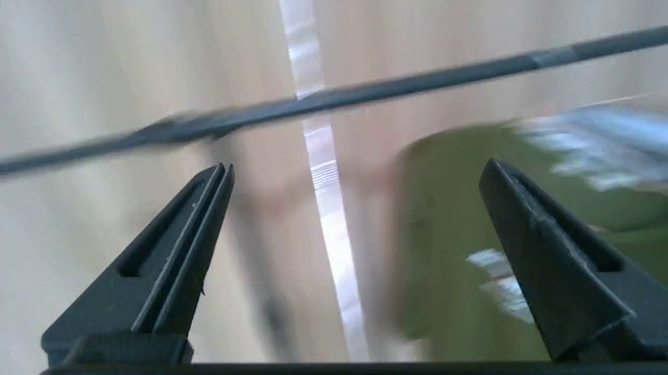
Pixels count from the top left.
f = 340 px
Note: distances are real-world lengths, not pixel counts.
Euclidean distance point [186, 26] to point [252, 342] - 643 millimetres.
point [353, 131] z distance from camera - 566 millimetres.
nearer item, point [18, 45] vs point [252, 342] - Point [18, 45].
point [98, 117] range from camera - 501 millimetres.
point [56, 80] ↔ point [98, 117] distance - 67 millimetres.
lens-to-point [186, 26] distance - 471 millimetres.
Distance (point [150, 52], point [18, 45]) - 167 millimetres.
